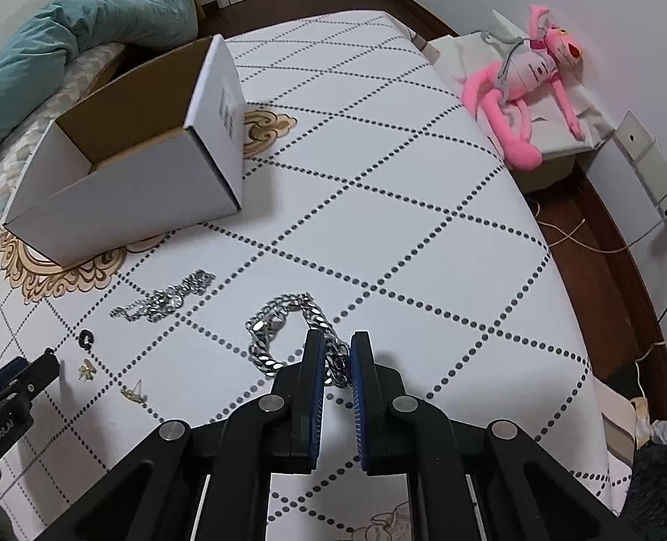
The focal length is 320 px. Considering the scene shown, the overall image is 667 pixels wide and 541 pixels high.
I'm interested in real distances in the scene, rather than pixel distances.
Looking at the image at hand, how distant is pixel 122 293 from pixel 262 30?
34.3 cm

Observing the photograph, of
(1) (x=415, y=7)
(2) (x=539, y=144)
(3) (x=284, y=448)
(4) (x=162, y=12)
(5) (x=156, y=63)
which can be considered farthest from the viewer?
(1) (x=415, y=7)

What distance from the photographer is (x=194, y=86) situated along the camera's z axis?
8.40 inches

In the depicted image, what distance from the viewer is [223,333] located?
0.164 meters

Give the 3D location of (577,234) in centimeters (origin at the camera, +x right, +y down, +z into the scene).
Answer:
(57.4, -7.8, 60.1)

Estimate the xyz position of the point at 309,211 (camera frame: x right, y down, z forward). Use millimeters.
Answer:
(-14, -34, 187)

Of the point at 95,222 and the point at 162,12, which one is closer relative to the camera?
the point at 95,222

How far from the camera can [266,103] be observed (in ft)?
0.785

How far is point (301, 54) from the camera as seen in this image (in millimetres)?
269

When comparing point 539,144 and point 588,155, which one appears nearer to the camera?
point 539,144

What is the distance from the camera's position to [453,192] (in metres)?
0.178

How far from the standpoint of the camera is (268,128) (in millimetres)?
224

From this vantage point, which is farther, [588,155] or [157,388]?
[588,155]

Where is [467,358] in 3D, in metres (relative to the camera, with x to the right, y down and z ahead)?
(0.064, 0.042, 0.141)

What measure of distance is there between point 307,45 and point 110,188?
0.815 feet

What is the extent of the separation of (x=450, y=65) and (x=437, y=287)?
69.2cm

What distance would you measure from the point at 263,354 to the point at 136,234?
12.4 centimetres

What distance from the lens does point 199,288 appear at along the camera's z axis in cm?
17.6

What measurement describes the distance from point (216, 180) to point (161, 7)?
107.6 cm

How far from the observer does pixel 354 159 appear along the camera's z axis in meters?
0.199

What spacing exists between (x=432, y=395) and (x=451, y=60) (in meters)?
0.756

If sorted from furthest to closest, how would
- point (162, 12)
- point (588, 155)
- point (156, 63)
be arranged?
point (162, 12) > point (588, 155) > point (156, 63)

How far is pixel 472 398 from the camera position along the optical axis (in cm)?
13.3
